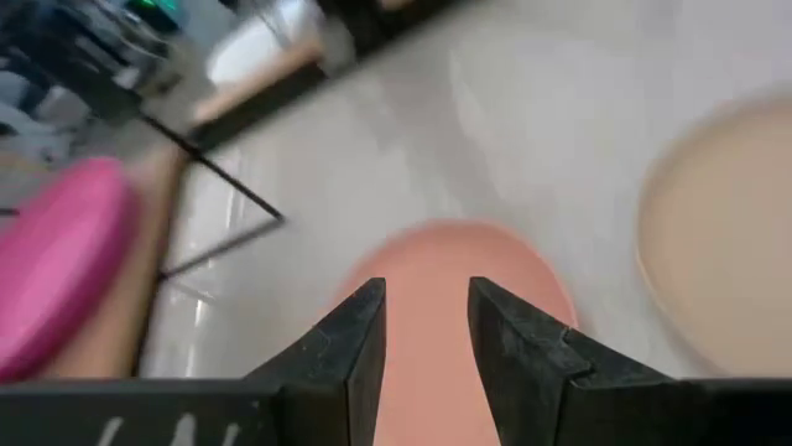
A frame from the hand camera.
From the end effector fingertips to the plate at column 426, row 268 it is 9 inches.
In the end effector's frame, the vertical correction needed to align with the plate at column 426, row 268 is 4 inches down.
